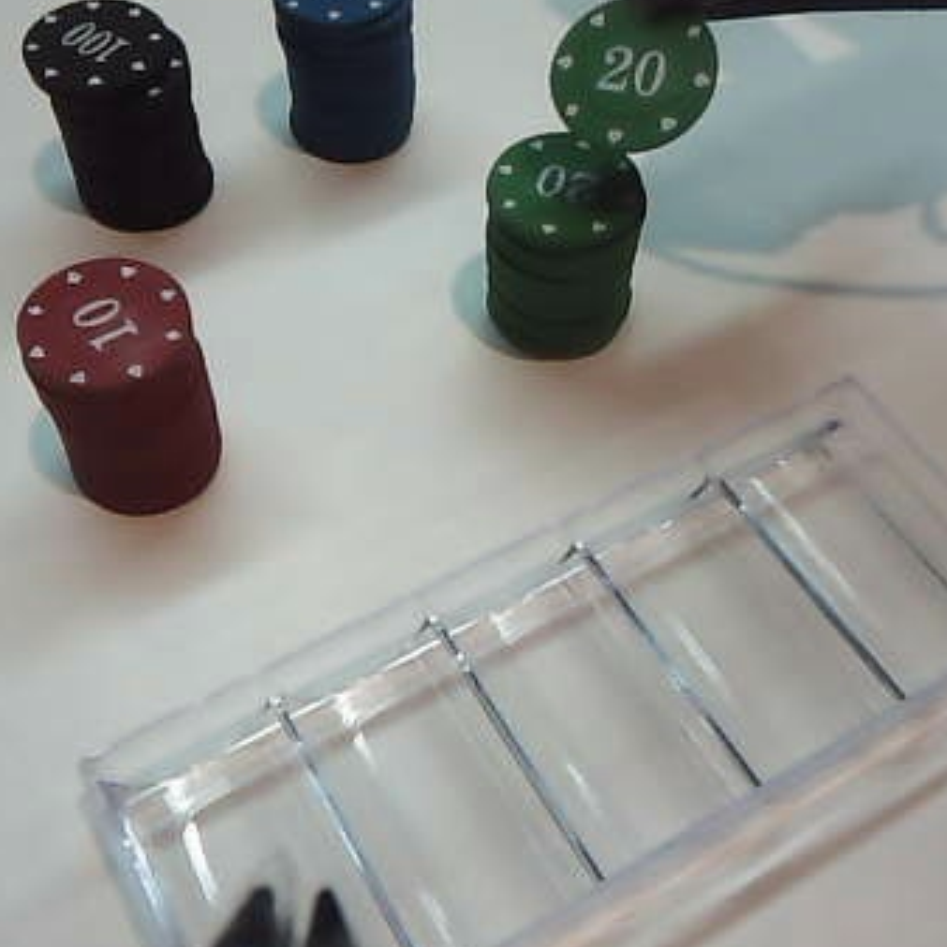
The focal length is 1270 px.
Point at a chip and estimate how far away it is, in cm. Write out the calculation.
Location: (636, 80)
Endpoints: (555, 55), (705, 103)
Span in the image = √((705 - 555)² + (103 - 55)²) = 157 px
True span ≈ 3.7 cm
Distance = focal length × true span / span in the image = 1270 × 3.7 / 157 = 29.9 cm
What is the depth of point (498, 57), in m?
0.425
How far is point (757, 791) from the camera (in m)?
0.280
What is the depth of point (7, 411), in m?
0.337
